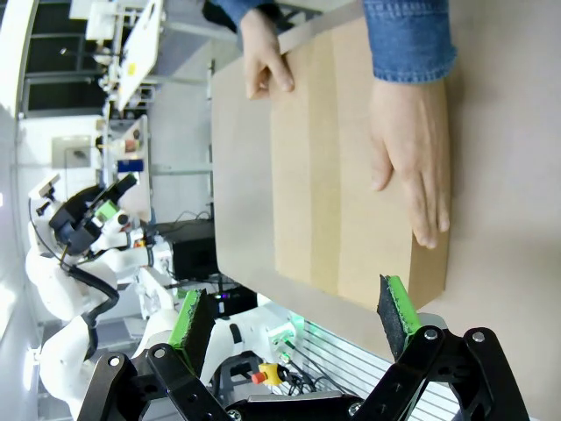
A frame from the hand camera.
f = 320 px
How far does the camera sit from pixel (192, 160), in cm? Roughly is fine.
303cm
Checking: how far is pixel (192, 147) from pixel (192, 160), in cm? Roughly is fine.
12cm
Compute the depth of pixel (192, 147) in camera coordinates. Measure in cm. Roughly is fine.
300cm
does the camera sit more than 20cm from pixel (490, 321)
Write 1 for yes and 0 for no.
1
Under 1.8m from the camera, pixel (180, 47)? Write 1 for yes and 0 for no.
0
